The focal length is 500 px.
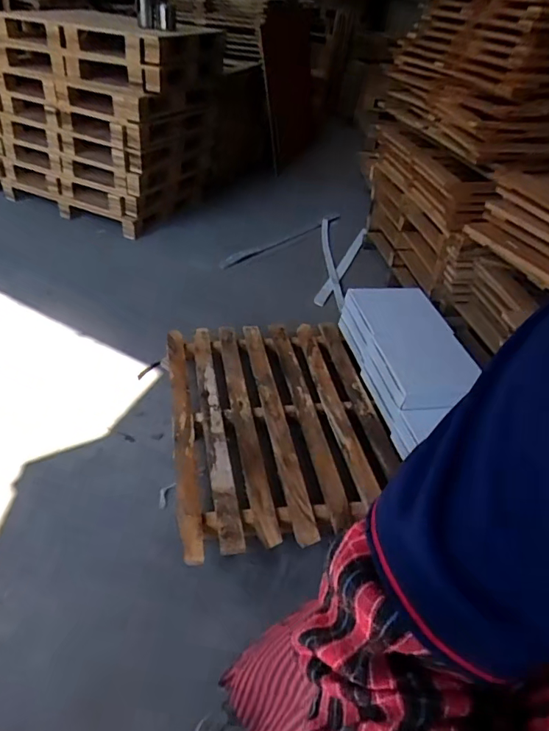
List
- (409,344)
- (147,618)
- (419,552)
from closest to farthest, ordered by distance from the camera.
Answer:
1. (419,552)
2. (147,618)
3. (409,344)

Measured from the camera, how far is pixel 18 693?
1.070m

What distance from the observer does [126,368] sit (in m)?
1.926

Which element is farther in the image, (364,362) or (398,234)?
(398,234)

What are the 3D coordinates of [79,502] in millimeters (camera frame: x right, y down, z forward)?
(-555, 390, 1407)

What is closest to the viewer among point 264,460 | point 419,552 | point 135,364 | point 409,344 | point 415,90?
point 419,552

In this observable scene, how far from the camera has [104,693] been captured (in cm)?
110.6

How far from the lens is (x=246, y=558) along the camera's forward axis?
131.7cm

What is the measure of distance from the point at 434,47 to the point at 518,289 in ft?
4.207

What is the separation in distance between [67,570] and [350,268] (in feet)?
6.538

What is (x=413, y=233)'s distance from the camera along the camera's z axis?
2269mm

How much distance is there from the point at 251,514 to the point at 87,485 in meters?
0.505

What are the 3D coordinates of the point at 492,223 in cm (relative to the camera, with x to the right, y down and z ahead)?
(66.7, -43.5, 151.4)

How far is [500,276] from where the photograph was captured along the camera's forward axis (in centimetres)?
174.0

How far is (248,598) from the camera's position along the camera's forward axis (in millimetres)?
1265

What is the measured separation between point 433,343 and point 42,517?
131.8 cm

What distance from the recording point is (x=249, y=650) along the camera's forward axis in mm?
669

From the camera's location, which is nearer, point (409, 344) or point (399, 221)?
point (409, 344)

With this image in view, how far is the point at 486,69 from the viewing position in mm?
1832

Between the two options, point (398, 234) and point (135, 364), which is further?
point (398, 234)

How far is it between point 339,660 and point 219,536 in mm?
1103

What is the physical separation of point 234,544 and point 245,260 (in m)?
1.792

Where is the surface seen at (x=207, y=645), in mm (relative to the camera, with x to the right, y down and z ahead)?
(-164, 680, 1203)
